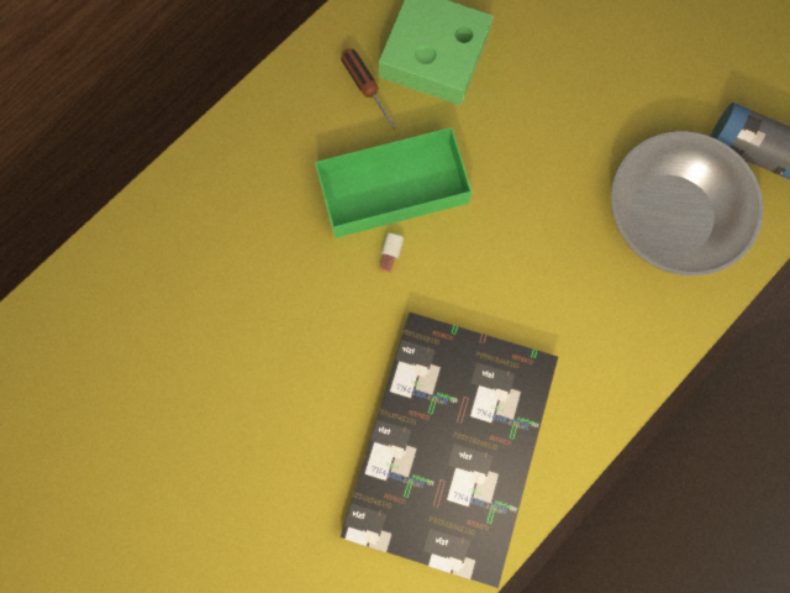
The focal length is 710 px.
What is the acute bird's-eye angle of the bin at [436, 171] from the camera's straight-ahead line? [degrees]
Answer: 76
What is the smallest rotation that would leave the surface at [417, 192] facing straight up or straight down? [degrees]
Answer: 0
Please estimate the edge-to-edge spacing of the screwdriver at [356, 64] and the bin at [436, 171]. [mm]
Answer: 24
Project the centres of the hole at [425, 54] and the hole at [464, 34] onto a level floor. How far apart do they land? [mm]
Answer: 44
